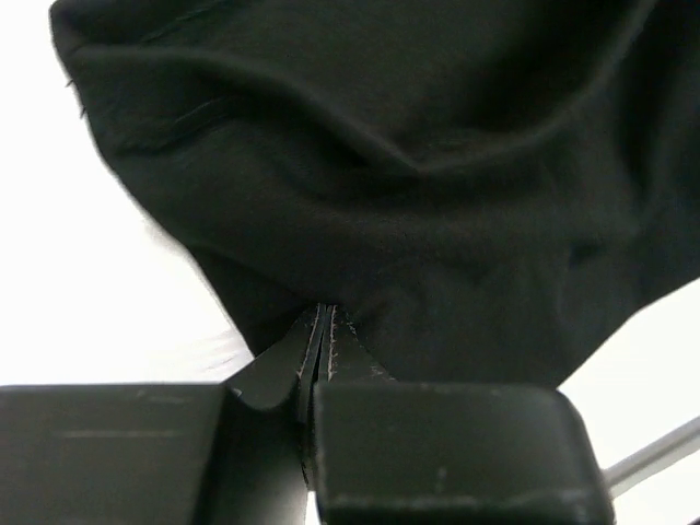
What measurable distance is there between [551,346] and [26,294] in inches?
7.85

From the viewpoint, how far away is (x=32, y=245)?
111 millimetres

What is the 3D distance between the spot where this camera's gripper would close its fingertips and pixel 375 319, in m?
0.018

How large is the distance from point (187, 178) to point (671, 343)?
0.942 feet

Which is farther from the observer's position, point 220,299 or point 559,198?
point 559,198

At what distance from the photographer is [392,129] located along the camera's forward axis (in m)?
0.141

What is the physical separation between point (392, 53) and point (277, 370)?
0.346 feet

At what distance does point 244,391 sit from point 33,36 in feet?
0.321

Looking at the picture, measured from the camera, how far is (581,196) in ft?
0.577

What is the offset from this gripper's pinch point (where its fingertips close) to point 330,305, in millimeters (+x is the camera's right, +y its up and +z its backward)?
(2, 4, 10)

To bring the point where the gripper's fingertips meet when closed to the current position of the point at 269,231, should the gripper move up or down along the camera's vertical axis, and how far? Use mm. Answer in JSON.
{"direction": "up", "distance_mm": 27}

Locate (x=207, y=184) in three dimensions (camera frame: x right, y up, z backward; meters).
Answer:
(-0.038, 0.023, -0.121)

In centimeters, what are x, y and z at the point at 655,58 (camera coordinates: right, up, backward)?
(12.8, 8.5, -17.4)

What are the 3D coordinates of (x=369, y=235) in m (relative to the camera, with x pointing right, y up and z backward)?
(0.009, 0.010, -0.141)

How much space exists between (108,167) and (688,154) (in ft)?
0.762

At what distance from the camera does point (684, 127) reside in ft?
0.602

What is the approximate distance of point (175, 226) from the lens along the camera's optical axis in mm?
121

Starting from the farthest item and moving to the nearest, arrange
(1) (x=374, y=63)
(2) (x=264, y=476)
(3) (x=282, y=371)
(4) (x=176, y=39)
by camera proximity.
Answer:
(1) (x=374, y=63) > (4) (x=176, y=39) > (3) (x=282, y=371) > (2) (x=264, y=476)

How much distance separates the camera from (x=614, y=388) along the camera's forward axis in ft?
0.807

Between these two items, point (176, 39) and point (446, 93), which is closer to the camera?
point (176, 39)

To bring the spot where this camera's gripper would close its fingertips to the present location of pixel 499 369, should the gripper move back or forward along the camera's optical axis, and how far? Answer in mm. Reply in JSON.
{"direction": "forward", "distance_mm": 39}

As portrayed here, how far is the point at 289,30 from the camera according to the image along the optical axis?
0.123m

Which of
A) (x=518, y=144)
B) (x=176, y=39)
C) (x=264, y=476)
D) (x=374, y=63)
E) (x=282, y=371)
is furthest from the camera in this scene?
(x=518, y=144)

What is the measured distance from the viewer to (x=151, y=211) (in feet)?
0.388

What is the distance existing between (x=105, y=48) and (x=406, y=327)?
126mm

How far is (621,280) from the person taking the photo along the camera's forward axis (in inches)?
8.15
